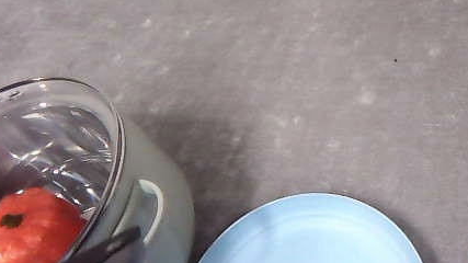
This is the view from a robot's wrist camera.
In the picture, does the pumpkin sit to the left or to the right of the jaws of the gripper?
left
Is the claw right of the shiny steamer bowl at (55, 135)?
Yes.
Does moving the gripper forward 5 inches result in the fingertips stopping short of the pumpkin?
Yes.
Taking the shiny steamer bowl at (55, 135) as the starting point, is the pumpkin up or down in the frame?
down
